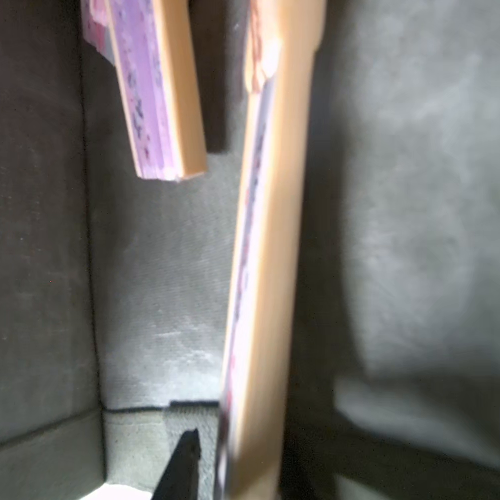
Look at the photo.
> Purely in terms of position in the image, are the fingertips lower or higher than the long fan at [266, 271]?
lower
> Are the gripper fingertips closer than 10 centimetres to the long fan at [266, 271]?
yep
